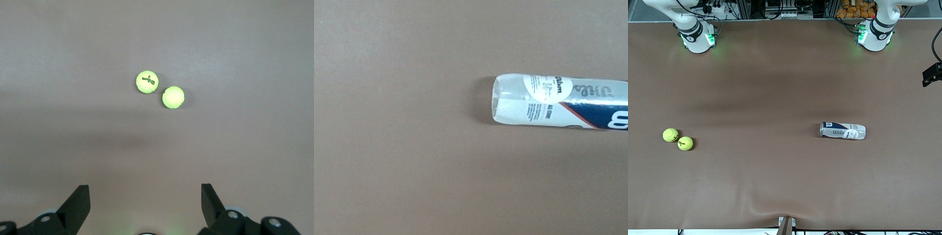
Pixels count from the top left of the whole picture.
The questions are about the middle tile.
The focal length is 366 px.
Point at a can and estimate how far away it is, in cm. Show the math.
Pixel: (571, 101)
Endpoints: (570, 127), (572, 78)
Apparent size = √((572 − 570)² + (127 − 78)²) = 49 px
Physical size ≈ 7.0 cm
Depth = focal length × physical size / apparent size = 366 × 7.0 / 49 = 52.3 cm
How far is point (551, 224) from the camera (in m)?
0.62
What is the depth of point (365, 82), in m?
0.58
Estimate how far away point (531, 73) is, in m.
0.57
